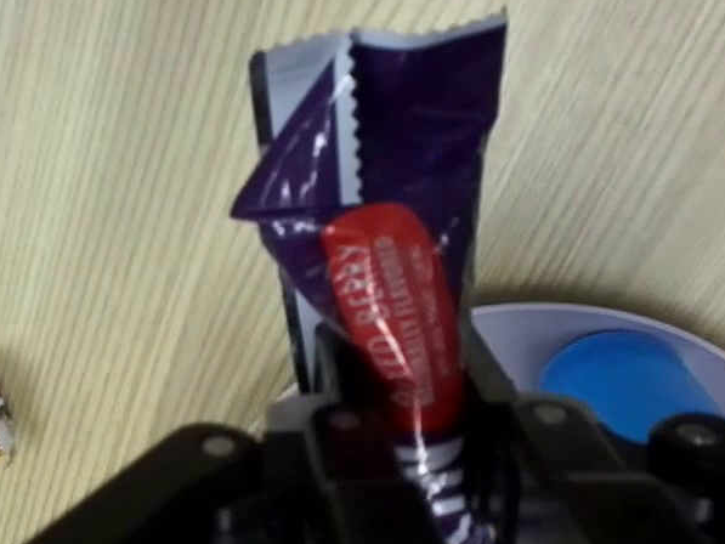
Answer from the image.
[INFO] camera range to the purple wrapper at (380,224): 13.3 cm.
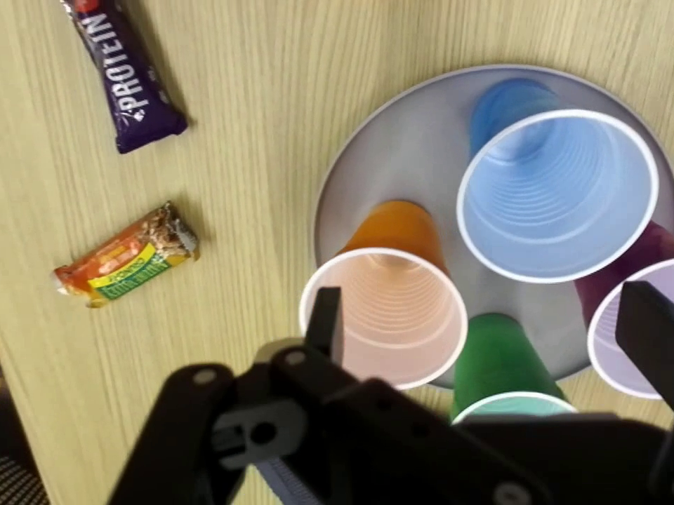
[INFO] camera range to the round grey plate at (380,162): 36.3 cm.
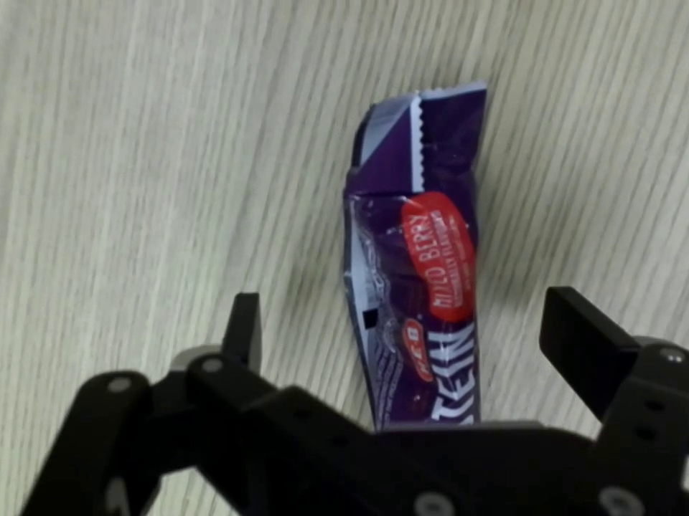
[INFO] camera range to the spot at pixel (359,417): 19.4 cm.
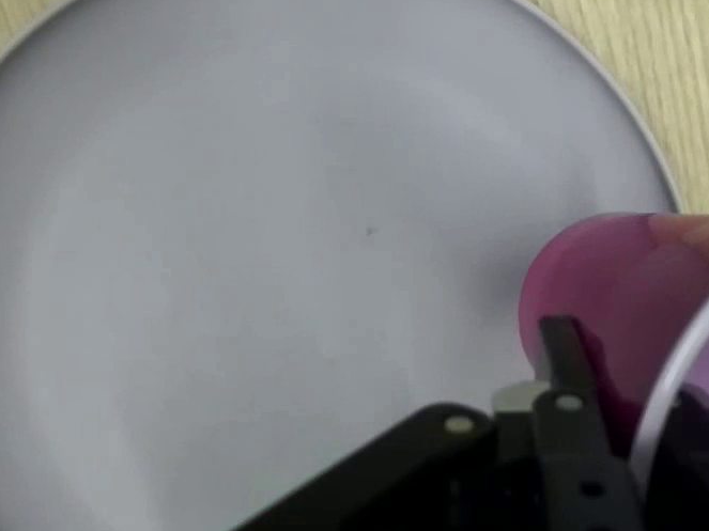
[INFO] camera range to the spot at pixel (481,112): 26.2 cm.
